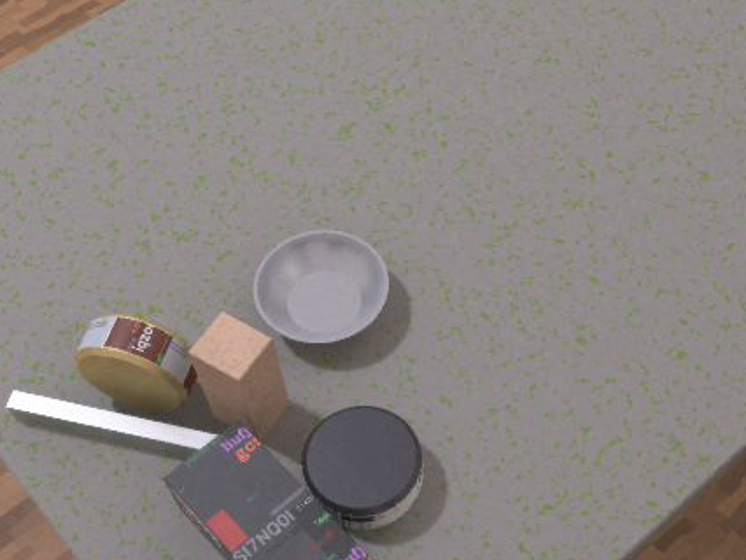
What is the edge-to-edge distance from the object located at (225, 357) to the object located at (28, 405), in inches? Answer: 0.6 in
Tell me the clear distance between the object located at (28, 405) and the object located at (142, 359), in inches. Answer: 0.6 in
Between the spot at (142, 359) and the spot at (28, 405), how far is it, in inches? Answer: 4.5 in
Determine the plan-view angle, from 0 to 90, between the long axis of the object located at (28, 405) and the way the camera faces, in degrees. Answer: 70°
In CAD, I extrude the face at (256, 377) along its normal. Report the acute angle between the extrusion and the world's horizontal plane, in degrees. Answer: 0°
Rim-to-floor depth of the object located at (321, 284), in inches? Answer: 0.9 in
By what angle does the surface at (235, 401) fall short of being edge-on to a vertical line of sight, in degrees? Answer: 0°
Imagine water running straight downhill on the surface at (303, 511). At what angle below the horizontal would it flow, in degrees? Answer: 0°
